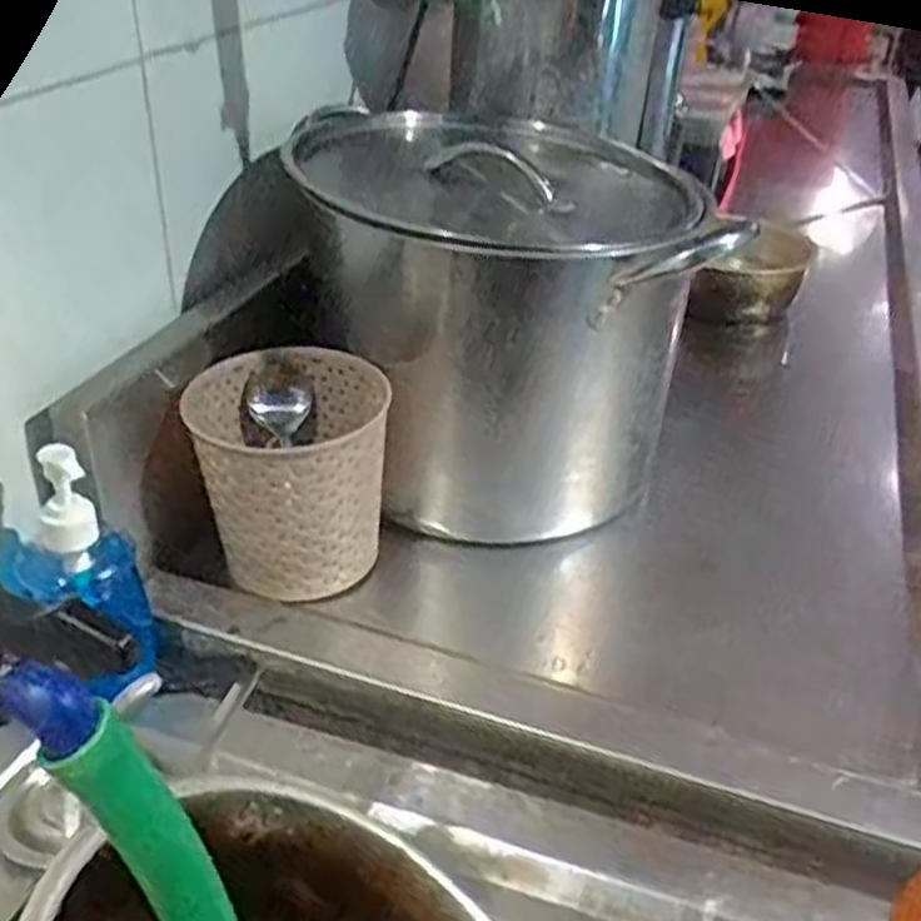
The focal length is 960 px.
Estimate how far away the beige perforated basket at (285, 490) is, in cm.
69.3
